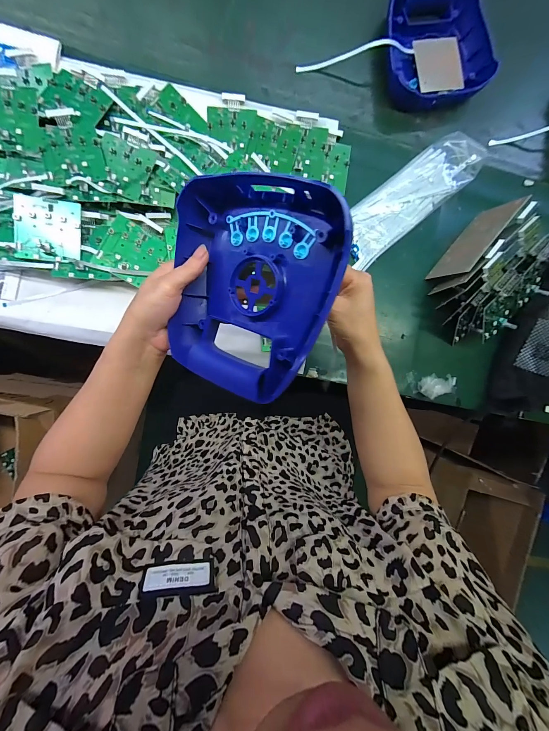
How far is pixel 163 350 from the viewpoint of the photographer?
11.89 inches

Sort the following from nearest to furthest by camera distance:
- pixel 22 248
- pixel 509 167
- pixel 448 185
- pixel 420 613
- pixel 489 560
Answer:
1. pixel 420 613
2. pixel 22 248
3. pixel 448 185
4. pixel 509 167
5. pixel 489 560

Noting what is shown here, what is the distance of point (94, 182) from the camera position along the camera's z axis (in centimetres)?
38.2

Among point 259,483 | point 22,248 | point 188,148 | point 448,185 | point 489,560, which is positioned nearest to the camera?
point 259,483

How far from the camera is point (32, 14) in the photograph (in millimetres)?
415

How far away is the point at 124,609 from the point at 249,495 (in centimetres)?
13.8

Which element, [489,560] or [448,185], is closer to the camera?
[448,185]

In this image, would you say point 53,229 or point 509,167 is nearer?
point 53,229

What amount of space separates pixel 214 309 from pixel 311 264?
0.12 metres

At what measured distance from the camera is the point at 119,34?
429 millimetres

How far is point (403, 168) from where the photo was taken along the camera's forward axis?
466 millimetres

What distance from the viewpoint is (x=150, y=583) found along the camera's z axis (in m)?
0.19

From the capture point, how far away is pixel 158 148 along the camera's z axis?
406 mm

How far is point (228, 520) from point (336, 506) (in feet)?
0.54

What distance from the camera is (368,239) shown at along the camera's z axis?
45.6 centimetres

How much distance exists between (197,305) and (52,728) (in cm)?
28.8

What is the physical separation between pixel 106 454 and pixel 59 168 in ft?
1.24

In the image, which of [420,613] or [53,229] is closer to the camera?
[420,613]

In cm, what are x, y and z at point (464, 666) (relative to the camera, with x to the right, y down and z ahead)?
(11.5, 18.2, 17.1)

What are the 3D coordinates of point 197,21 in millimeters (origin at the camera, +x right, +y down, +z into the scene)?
(-120, -541, 447)

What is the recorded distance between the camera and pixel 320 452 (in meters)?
0.47

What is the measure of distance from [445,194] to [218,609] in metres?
0.62

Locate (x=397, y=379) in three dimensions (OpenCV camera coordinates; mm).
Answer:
(208, 23, 479)
